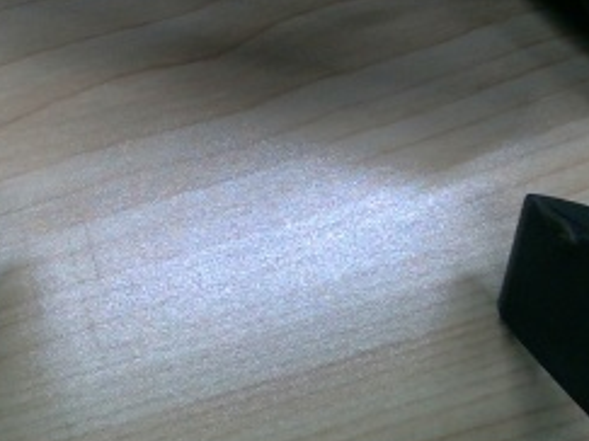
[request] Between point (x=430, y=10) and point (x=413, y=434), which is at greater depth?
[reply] Point (x=430, y=10).
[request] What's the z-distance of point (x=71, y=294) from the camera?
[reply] 9.4cm.
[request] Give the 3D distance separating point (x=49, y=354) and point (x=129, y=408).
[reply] 1.7cm.
